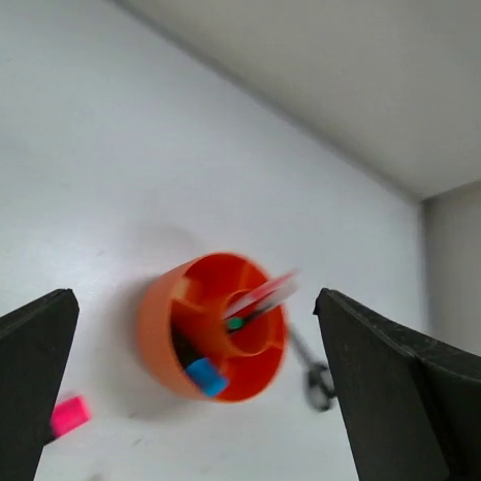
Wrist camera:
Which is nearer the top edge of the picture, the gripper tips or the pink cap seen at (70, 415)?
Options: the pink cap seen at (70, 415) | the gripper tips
the gripper tips
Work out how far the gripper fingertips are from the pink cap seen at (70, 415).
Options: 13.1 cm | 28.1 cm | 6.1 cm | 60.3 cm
28.1 cm
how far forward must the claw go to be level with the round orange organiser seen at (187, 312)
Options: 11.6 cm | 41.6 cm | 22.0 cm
11.6 cm
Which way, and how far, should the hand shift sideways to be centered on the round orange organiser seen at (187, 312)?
1.7 cm to the left
